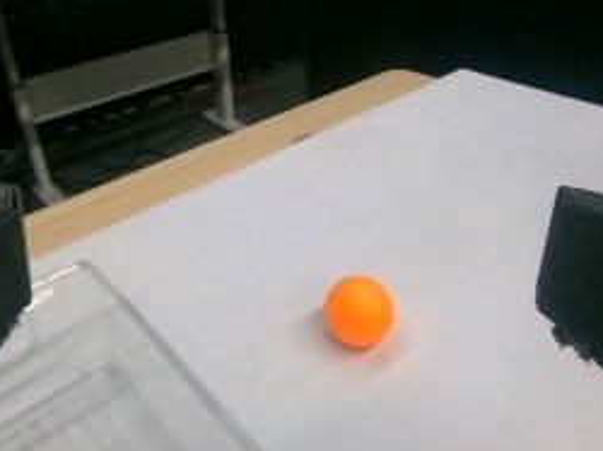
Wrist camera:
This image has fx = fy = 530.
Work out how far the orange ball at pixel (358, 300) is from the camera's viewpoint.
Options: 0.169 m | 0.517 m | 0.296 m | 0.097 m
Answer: 0.296 m
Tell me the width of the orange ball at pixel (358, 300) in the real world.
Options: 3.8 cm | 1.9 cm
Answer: 3.8 cm
